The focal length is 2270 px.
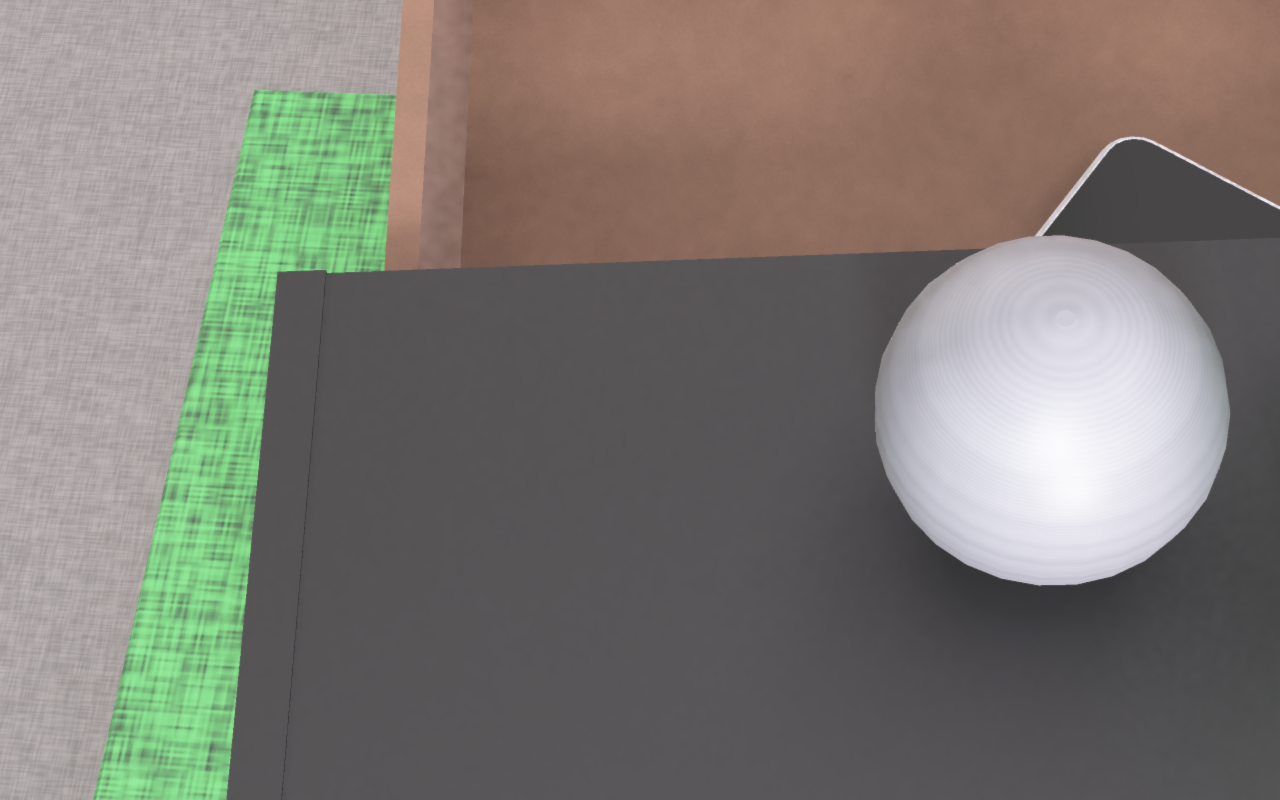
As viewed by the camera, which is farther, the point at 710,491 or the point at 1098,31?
the point at 1098,31

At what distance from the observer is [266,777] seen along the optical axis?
1.457ft

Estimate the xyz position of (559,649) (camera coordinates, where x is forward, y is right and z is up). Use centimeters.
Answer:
(45.4, -1.6, -5.0)

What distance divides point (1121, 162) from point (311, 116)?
480 millimetres

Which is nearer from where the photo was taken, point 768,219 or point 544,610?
point 544,610

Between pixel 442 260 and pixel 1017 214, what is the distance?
0.501ft

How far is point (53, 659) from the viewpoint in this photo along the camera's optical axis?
1899mm

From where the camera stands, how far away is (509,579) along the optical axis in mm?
462

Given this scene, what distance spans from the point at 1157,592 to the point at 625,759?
11.0cm

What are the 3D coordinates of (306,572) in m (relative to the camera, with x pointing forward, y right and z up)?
(0.466, -0.068, -0.035)

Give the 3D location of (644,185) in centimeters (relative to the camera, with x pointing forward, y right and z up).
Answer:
(61.4, 0.1, 5.8)

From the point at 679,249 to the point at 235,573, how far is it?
342 mm

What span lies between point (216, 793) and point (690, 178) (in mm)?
346

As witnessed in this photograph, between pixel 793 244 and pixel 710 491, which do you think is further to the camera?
pixel 793 244

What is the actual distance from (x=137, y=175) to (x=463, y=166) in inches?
62.63

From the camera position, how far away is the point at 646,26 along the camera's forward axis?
641 millimetres

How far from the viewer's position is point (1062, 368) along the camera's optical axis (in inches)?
15.84

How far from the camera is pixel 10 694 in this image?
1.886 m

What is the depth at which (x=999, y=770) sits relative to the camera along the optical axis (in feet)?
1.427

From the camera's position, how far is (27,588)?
76.13 inches

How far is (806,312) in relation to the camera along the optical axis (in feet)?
1.604
